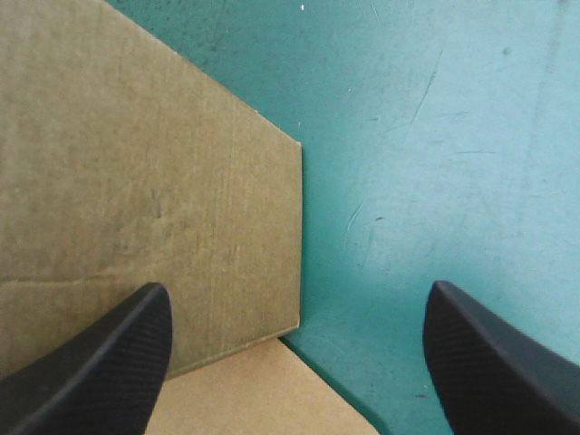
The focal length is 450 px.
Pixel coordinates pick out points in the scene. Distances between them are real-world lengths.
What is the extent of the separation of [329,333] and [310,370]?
0.071ft

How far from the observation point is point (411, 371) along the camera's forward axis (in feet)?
0.73

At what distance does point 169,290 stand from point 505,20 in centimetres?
21.6

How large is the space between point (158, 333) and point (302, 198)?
0.15 metres

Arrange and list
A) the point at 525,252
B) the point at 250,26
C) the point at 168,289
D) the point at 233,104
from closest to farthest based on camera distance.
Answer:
the point at 168,289, the point at 233,104, the point at 525,252, the point at 250,26

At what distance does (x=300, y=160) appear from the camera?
25.3 centimetres

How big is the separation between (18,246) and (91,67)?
0.146 feet

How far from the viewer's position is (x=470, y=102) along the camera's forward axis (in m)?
0.23

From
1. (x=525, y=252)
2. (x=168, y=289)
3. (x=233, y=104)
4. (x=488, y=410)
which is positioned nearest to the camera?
(x=488, y=410)

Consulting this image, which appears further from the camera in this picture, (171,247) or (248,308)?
(248,308)

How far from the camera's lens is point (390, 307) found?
232 millimetres

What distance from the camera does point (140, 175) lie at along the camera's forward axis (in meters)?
0.12

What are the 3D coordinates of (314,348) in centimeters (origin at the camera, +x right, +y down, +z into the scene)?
(1.3, 8.2, 24.1)

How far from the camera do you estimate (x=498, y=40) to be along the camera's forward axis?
23.5 centimetres

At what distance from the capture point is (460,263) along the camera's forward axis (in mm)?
224

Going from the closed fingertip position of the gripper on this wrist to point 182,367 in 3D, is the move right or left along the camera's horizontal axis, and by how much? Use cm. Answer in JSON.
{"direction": "left", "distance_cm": 3.4}

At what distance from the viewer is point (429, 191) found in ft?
0.77

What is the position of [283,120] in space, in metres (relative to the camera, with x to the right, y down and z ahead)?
(-0.003, -0.045, 0.267)

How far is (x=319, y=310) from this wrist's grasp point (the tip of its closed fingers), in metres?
0.12

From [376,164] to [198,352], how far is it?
14.3 cm

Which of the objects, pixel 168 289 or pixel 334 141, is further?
pixel 334 141

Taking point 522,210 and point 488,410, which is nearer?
point 488,410

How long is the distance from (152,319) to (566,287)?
7.47 inches

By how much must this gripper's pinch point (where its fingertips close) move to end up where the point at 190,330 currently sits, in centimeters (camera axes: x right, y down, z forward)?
(-3.2, 1.0, 2.0)

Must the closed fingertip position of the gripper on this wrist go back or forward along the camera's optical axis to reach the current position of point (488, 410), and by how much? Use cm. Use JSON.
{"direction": "back", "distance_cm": 3.5}

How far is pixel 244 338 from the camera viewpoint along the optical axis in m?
0.18

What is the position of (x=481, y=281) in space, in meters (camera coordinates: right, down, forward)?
(0.094, 0.042, 0.220)
